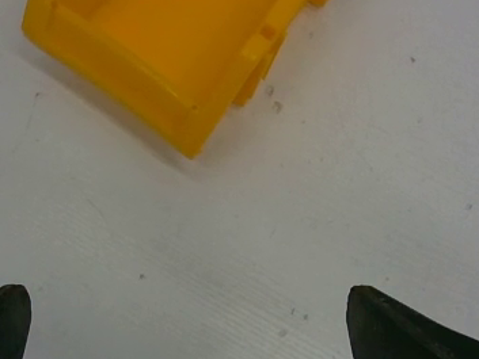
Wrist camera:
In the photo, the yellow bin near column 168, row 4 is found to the left of the gripper.
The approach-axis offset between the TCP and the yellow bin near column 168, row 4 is 247 mm.
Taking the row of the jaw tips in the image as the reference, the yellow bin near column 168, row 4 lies above it.
